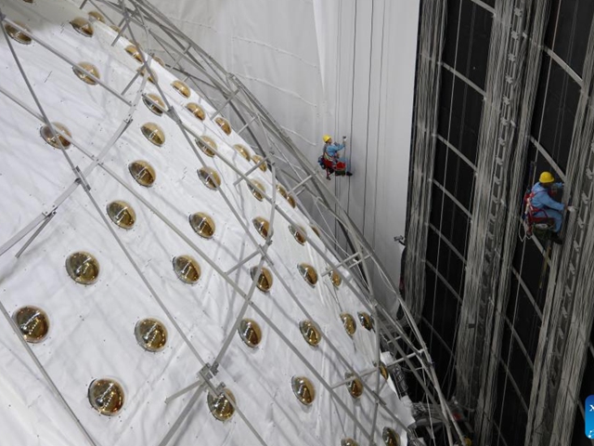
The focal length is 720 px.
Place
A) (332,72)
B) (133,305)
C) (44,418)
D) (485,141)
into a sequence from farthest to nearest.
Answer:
(332,72) > (485,141) > (133,305) > (44,418)

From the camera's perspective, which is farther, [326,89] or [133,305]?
[326,89]

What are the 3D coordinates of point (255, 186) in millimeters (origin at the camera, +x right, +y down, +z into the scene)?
(-642, -569, 11156)

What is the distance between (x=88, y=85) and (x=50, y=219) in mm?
2565

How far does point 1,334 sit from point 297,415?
13.2ft

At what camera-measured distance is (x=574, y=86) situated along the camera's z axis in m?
9.21

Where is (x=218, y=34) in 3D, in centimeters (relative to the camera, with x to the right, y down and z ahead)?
(-192, -460, 1755)

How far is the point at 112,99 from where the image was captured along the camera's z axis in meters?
9.92

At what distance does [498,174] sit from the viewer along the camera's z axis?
38.1 ft

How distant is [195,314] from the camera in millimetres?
8811

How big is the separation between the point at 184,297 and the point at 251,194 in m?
3.01

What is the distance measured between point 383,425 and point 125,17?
286 inches

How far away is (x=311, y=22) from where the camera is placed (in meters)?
15.6

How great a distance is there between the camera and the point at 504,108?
1105cm

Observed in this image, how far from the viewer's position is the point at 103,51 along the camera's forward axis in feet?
35.8

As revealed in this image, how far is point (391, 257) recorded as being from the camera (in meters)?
16.2

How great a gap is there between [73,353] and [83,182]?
6.44ft

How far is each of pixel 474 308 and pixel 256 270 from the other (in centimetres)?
523

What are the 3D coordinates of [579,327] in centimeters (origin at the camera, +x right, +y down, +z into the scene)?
(371, 137, 959)

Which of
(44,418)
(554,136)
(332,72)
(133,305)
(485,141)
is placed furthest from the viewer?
(332,72)

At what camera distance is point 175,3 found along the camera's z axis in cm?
1739

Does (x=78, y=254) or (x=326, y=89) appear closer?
(x=78, y=254)
